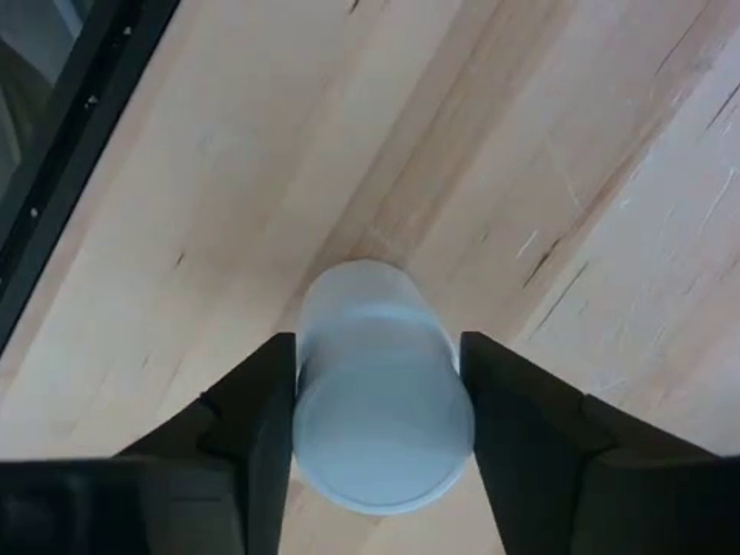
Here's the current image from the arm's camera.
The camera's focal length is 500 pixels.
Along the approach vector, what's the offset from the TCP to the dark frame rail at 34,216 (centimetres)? 5.5
